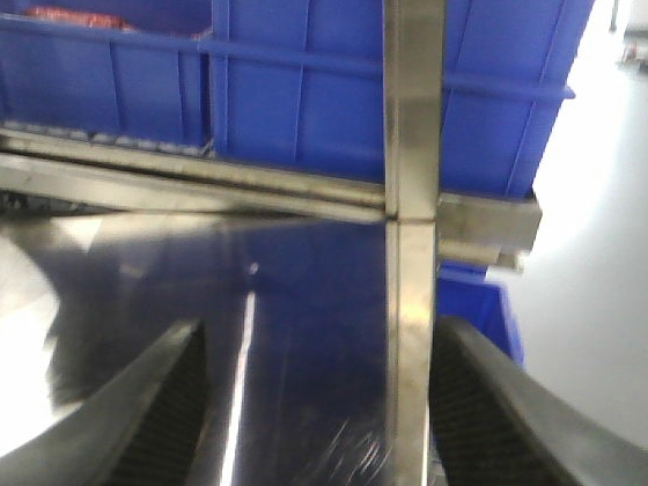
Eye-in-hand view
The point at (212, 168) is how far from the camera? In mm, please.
It's about 781mm away.
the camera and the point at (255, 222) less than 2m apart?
Yep
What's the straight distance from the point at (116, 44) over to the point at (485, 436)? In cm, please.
Around 82.9cm, point to point.
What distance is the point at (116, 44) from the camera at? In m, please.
0.795m, roughly.
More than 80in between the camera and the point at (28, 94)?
Nope
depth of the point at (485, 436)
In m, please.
The point at (485, 436) sits about 0.093m away.
